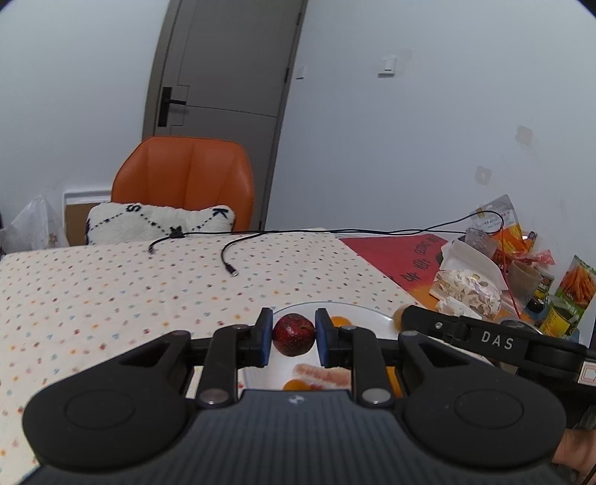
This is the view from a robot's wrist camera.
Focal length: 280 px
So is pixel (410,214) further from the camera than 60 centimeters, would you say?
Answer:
Yes
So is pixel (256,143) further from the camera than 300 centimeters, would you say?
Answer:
No
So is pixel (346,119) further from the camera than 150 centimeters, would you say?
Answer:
No
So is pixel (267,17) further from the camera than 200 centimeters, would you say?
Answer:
No
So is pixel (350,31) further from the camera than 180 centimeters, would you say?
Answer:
No
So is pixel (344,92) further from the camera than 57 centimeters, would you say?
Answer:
Yes
